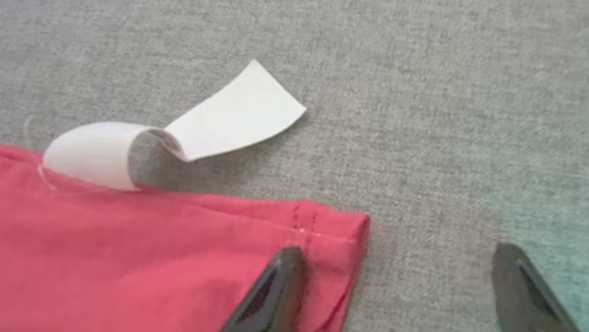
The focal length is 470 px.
Query: Which has the larger depth value, the spot at <106, 116> or the spot at <207, 288>?
1: the spot at <106, 116>
2: the spot at <207, 288>
Result: 1
Query: Need the closer of the spot at <269, 151> and the spot at <57, 105> to the camera.
1: the spot at <57, 105>
2: the spot at <269, 151>
Result: 2
Query: Compare the depth of the spot at <13, 28> and the spot at <548, 5>. Which is farther?
1: the spot at <548, 5>
2: the spot at <13, 28>
Result: 2
Query: At what distance from the camera does the spot at <13, 225> appear?
1: 5.0 inches
2: 2.5 inches
Result: 1
Query: Any idea how far the spot at <269, 151> is from the spot at <207, 288>?
1: 0.8 inches
2: 1.5 inches
Result: 2
